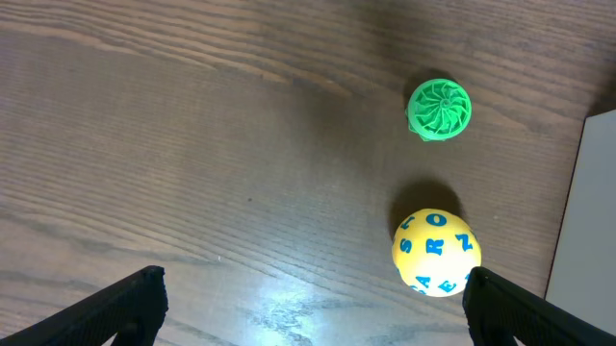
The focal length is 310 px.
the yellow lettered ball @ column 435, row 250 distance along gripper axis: 102 millimetres
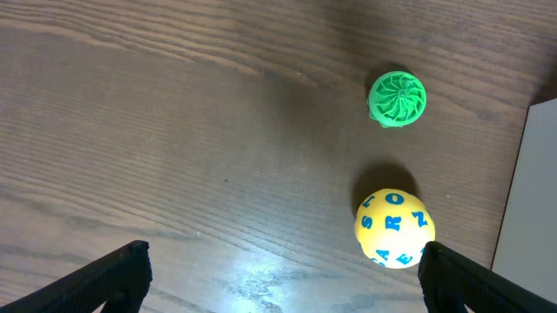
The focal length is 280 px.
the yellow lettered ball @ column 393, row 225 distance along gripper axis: 102 millimetres
